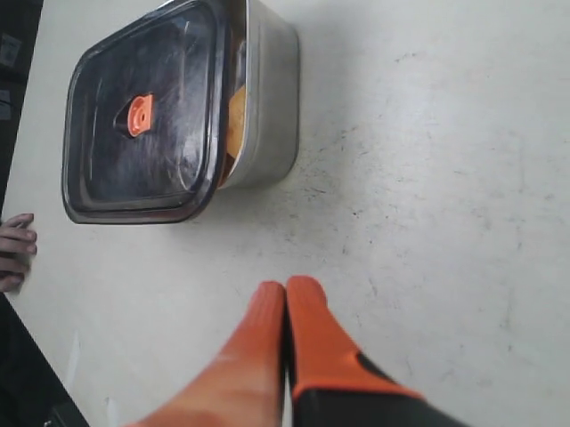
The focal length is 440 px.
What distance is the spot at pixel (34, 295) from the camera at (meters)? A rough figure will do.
0.63 m
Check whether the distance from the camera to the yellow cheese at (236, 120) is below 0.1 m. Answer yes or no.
no
